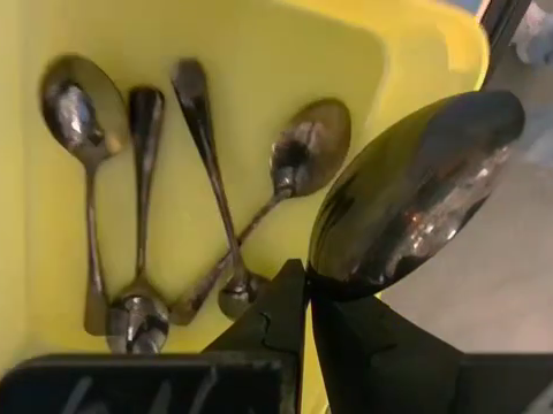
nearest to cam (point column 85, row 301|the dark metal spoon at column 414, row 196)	The dark metal spoon at column 414, row 196.
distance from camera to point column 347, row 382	70 mm.
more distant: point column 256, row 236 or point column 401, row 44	Point column 256, row 236.
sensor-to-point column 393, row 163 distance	78 mm.
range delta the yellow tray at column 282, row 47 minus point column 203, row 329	-73 mm.
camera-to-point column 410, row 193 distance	73 mm.
